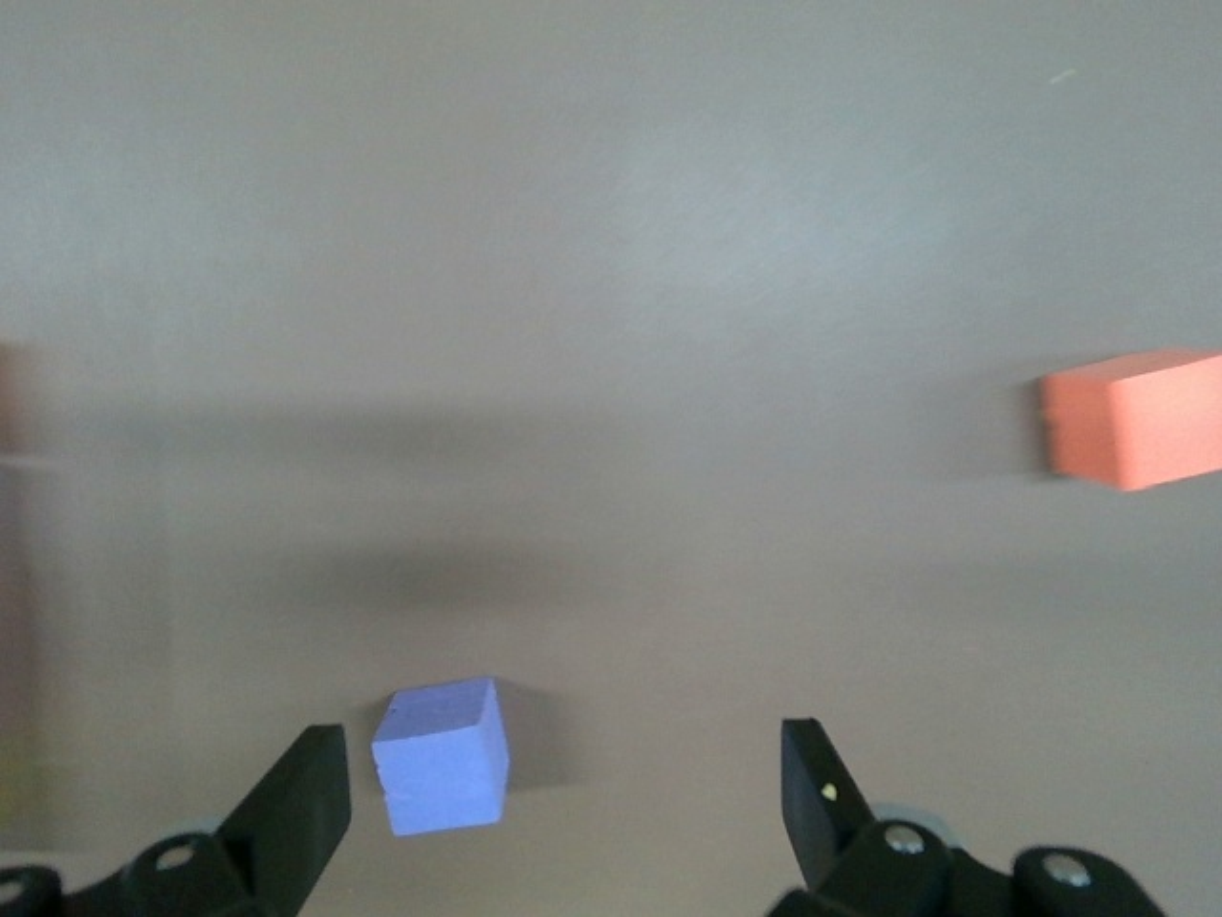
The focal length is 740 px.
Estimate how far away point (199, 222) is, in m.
0.394
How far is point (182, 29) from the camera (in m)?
0.376
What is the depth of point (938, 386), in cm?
42.2
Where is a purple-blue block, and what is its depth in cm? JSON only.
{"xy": [440, 744], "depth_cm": 39.4}
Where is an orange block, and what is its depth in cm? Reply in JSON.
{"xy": [1135, 421], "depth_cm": 36.7}
